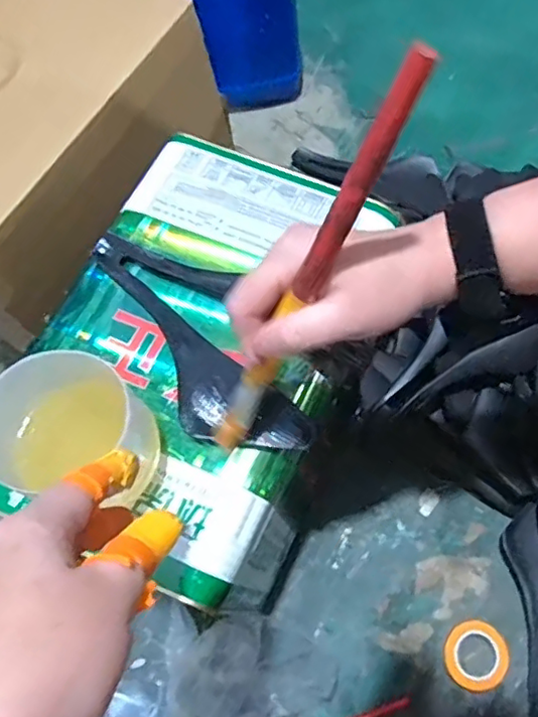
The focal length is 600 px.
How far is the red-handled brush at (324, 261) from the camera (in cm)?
31.4
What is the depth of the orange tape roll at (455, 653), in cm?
58.6
